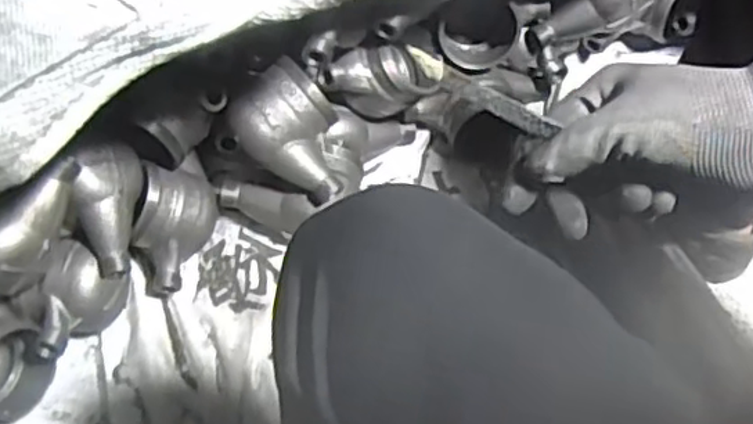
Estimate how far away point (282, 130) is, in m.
0.685
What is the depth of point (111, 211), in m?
0.674
